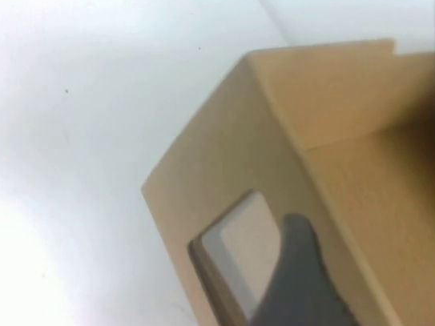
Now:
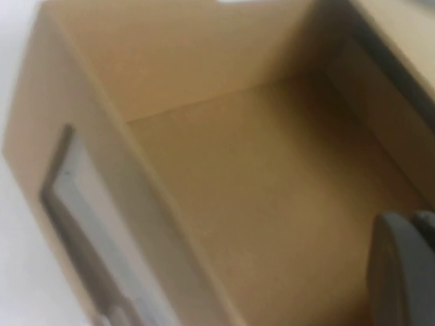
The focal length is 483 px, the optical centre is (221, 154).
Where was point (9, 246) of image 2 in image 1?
[108, 243]
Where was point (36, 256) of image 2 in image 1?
[132, 257]
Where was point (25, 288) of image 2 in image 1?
[119, 289]
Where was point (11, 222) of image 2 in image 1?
[112, 219]
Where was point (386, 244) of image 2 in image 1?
on the gripper
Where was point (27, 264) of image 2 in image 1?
[123, 264]
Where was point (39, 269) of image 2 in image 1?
[134, 271]
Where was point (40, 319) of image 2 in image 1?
[131, 324]
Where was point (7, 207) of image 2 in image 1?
[109, 204]
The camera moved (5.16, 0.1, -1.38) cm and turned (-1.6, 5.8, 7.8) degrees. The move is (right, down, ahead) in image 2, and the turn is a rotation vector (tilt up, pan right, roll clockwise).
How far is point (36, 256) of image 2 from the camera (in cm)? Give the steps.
Same point in image 1: (132, 257)
Lens distortion: small
Without the rotation = (132, 257) rotated by (1.6, -5.8, -7.8) degrees = (95, 260)
Disparity in x = 95 − 36 = 59 px
Pixels from centre = 95 − 221 = -126 px
Depth = (focal length × move right − pixels from centre × move ahead) ÷ disparity = (483 × 5.16 − (-126) × (-1.38)) ÷ 59 = (2492.28 − 173.88) ÷ 59 = 2318.4 ÷ 59 = 39.3 cm
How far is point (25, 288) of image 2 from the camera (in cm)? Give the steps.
Same point in image 1: (119, 289)
Lens distortion: small
Without the rotation = (119, 289) rotated by (1.6, -5.8, -7.8) degrees = (87, 294)
Disparity in x = 87 − 25 = 62 px
Pixels from centre = 87 − 221 = -134 px
Depth = (focal length × move right − pixels from centre × move ahead) ÷ disparity = (483 × 5.16 − (-134) × (-1.38)) ÷ 62 = (2492.28 − 184.92) ÷ 62 = 2307.36 ÷ 62 = 37.2 cm
